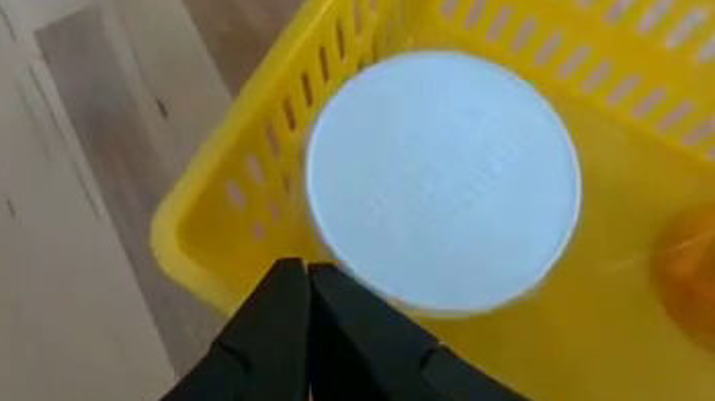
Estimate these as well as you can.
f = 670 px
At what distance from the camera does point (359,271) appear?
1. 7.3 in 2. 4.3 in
2
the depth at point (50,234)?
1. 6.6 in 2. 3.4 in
1
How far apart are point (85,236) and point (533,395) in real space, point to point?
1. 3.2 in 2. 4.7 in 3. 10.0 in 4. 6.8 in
2
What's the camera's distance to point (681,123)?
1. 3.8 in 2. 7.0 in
2
